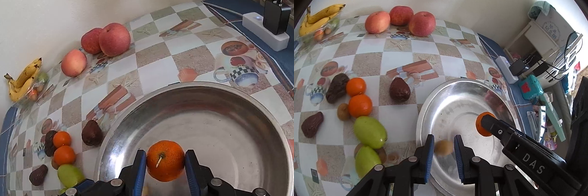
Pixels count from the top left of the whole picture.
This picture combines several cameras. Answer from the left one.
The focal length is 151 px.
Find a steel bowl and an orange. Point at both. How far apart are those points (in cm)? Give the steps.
Steel bowl: pixel (237, 143), depth: about 17.4 cm
Orange: pixel (165, 160), depth: about 12.2 cm
Offset in the image plane: about 9.3 cm
Depth offset = 17.4 - 12.2 = 5.2 cm
Distance = sqrt(offset in the image plane^2 + depth offset^2) = sqrt(9.3^2 + 5.2^2) = 10.7 cm
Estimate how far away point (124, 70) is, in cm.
28.3
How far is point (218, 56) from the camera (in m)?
0.236
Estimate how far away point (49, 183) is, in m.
0.223
